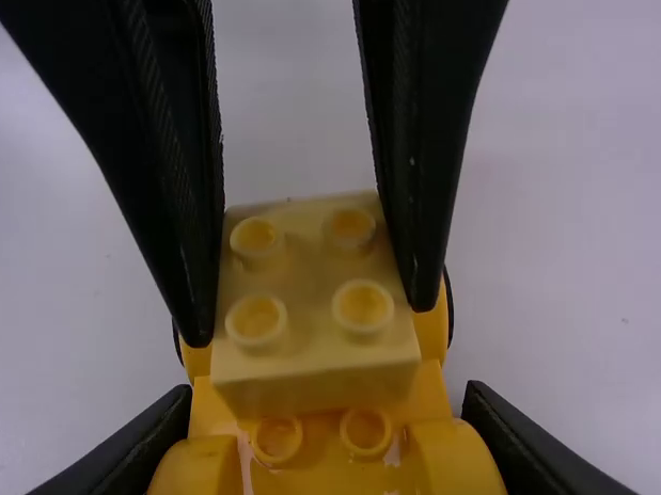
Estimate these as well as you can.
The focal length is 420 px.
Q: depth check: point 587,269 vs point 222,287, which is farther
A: point 587,269
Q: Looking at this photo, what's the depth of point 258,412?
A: 3.0 in
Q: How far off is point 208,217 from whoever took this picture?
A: 2.9 in
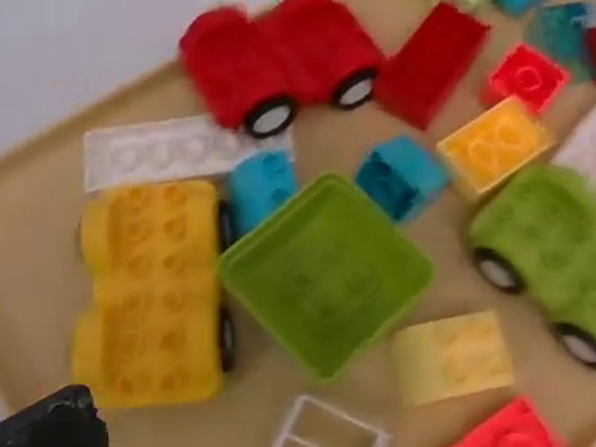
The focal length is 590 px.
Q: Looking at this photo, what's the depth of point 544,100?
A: 11.1 in
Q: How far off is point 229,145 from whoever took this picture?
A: 11.6 in
